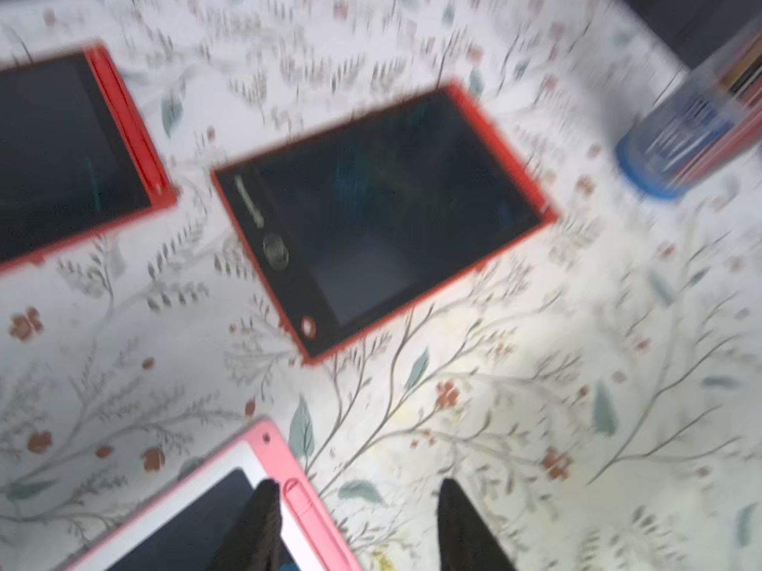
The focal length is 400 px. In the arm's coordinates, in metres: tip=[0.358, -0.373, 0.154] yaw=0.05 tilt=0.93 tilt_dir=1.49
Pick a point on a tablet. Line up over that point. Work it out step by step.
Tablet: at (388, 203)
Where the gripper would land: (313, 488)
Offset right in the picture ≈ 0.046 m
Offset up in the picture ≈ 0.172 m
Picture right, in the arm's axes = (cos(yaw), sin(yaw)) = (cos(0.05), sin(0.05)) = (0.999, 0.050)
Picture up, in the arm's axes = (-sin(yaw), cos(yaw)) = (-0.050, 0.999)
Move = offset right × picture right + offset up × picture up = 0.046 × (0.999, 0.050) + 0.172 × (-0.050, 0.999) = (0.037, 0.174) m
New position = tip + move = (0.358, -0.373) + (0.037, 0.174) = (0.395, -0.199) m
Distance to move = √(0.037² + 0.174²) = 0.178 m
Lined up to begin with (within 0.02 m)? 0.178 ≥ 0.02, so no
